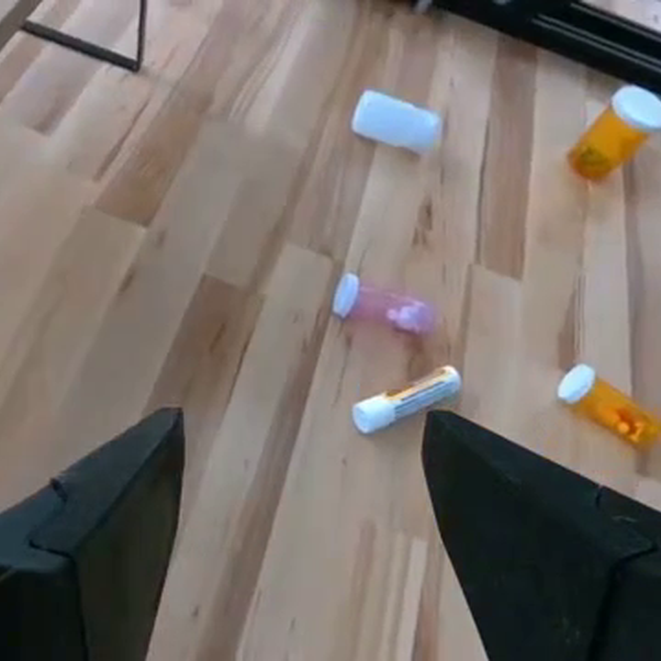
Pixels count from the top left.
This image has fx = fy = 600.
From the camera's view, which way should the gripper move to get away from the pink bottle at <364, 302>: left or right? -> left
If you crop this photo from the top edge downward, is the pink bottle at <364, 302> the last of the two to be cut away, compared with the white bottle at <390, 120>? -> yes
